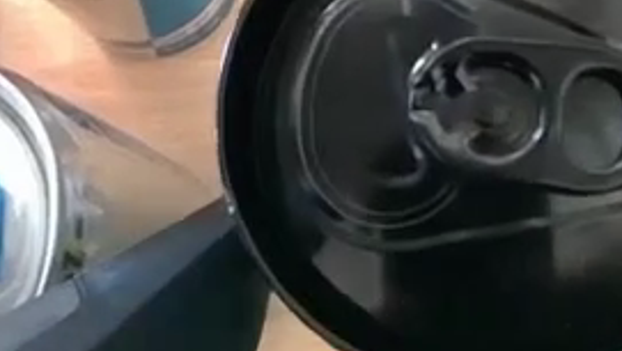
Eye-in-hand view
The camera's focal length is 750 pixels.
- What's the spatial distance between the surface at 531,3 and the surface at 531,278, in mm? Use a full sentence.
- The distance of the surface at 531,3 from the surface at 531,278 is about 35mm.
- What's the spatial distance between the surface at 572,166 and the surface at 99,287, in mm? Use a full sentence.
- The distance of the surface at 572,166 from the surface at 99,287 is about 52mm.
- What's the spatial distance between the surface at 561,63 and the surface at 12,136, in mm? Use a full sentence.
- The distance of the surface at 561,63 from the surface at 12,136 is about 71mm.
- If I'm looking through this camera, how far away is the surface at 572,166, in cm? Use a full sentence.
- Looking through the camera, the surface at 572,166 is about 8.4cm away.
